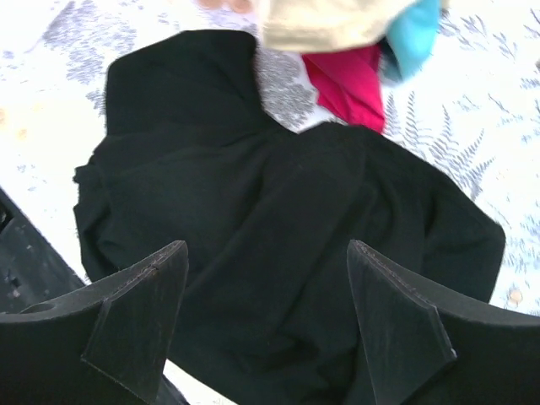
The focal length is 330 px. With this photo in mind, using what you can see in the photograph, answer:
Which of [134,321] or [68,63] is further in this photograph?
[68,63]

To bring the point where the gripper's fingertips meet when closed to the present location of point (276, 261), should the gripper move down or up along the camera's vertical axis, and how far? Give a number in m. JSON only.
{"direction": "down", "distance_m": 0.021}

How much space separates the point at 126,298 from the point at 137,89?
1.071 ft

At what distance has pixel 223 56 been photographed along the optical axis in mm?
341

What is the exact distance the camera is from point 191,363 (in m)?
0.310

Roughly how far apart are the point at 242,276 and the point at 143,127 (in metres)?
0.192

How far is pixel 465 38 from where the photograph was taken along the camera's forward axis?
0.318 meters

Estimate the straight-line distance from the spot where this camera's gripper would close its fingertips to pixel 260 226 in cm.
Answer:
8.5

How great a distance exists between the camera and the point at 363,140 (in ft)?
0.938

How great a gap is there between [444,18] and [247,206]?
0.276 metres

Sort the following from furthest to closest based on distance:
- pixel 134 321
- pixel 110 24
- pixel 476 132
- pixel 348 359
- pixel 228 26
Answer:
pixel 110 24, pixel 228 26, pixel 476 132, pixel 348 359, pixel 134 321

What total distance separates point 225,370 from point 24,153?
0.346 metres

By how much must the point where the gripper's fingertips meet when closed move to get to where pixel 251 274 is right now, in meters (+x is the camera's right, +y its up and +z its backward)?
(-0.013, -0.030, -0.090)

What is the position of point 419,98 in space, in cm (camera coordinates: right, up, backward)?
(14.4, 10.4, -31.8)

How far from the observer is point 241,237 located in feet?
0.760

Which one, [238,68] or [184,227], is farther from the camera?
[238,68]

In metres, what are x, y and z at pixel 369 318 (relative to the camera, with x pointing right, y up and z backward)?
(0.035, -0.040, -0.117)

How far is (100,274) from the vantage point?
328mm

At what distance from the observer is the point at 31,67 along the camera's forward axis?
41.1 cm

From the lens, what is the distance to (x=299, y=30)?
0.561ft

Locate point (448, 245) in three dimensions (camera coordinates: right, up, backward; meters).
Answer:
(0.143, -0.032, -0.264)

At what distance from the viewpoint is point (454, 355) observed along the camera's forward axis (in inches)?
2.50

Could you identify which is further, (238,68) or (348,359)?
(238,68)

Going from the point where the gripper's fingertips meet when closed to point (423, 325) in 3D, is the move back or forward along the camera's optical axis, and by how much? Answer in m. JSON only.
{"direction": "back", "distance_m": 0.073}

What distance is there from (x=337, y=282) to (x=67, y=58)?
0.413 metres

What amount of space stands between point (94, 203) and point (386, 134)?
0.293 m

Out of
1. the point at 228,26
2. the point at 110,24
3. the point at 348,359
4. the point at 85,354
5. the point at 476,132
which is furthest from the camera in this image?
the point at 110,24
